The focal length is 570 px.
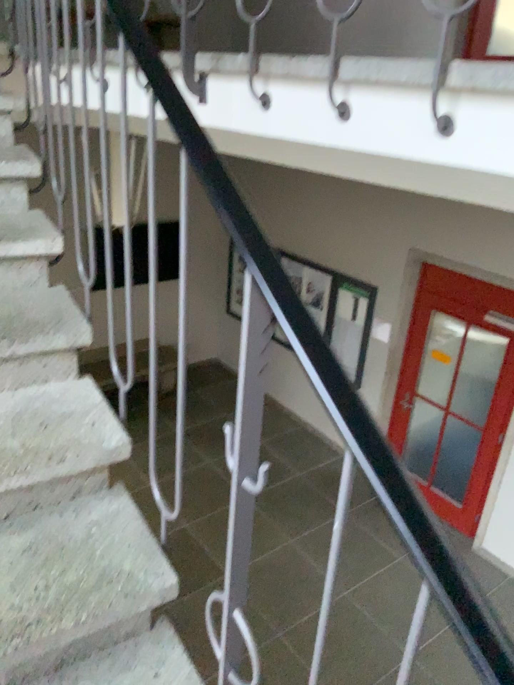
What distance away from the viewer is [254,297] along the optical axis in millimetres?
765

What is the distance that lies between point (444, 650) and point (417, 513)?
3932 mm

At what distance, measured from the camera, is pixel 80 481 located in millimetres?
1383

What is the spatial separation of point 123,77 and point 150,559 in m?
1.52

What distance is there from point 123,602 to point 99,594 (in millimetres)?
51

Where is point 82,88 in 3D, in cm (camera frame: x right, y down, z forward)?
(-50, -72, 166)

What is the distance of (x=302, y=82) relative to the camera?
149cm

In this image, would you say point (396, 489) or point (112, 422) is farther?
point (112, 422)

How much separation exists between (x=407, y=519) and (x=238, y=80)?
4.62ft

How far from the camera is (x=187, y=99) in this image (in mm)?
1803

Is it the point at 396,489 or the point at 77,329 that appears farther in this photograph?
the point at 77,329

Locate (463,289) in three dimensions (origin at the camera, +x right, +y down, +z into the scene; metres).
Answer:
(1.75, -0.39, 4.82)

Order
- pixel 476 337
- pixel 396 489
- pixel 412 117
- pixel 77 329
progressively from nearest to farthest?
pixel 396 489 → pixel 412 117 → pixel 77 329 → pixel 476 337

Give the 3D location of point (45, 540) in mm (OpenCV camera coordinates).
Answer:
(-463, 452, 1255)

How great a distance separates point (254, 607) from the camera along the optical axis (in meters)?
4.29

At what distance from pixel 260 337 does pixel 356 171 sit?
921 mm

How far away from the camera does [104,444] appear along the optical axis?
136cm

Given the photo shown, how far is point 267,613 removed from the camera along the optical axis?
4215 millimetres

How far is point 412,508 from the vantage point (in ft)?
2.05

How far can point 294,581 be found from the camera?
4629 mm

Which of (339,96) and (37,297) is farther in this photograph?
(37,297)

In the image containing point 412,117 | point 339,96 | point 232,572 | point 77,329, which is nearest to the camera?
point 232,572

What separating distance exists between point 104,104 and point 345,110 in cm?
84
